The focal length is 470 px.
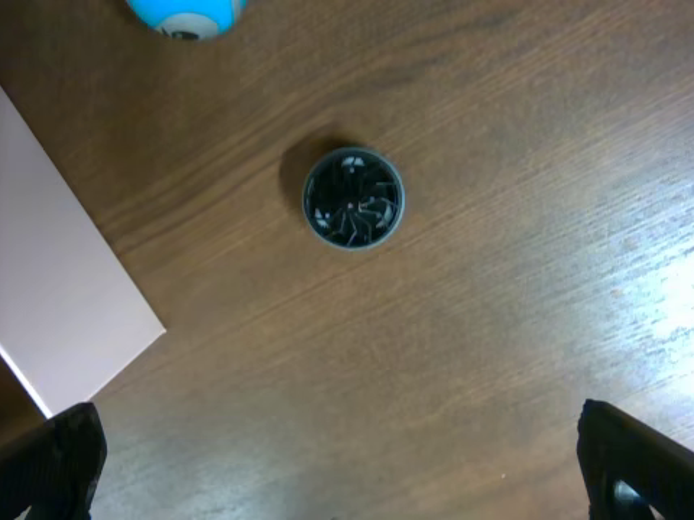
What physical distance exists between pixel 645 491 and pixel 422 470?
250mm

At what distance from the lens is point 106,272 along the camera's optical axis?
10.86 inches

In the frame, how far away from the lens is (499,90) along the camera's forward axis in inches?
9.39

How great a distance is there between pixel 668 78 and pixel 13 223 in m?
0.329

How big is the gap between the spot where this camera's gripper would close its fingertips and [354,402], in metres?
0.210

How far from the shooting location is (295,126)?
0.829 ft

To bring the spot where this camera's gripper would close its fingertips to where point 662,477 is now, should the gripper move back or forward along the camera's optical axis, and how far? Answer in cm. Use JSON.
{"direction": "back", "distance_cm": 2.3}

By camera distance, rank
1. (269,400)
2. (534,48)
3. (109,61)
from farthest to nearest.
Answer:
(269,400), (109,61), (534,48)

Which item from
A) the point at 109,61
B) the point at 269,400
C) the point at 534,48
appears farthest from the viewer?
the point at 269,400

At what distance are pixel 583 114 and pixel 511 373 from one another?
148mm

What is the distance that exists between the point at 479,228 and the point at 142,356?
227 millimetres

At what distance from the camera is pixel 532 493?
0.303m

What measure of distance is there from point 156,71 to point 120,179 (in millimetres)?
66

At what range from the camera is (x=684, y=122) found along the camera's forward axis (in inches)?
9.24

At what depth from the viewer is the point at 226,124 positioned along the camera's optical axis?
0.839 ft

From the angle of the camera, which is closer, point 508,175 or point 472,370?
point 508,175

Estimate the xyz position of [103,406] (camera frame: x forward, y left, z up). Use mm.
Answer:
(318, 169, -102)

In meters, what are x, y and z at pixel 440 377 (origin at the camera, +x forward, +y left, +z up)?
(0.287, -0.056, -0.071)

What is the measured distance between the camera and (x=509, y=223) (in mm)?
256

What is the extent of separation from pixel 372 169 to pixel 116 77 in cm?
15.3

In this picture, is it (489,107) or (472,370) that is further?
(472,370)

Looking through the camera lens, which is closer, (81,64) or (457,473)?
(81,64)

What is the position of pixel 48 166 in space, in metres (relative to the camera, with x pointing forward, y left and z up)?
(0.267, 0.175, 0.055)

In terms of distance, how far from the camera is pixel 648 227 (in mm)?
250

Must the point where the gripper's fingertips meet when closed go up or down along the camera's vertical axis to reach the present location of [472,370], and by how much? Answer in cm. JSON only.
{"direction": "down", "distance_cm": 3.2}

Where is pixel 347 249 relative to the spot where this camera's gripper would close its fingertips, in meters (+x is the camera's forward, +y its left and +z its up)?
(0.152, -0.004, 0.040)

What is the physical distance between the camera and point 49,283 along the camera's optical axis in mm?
234
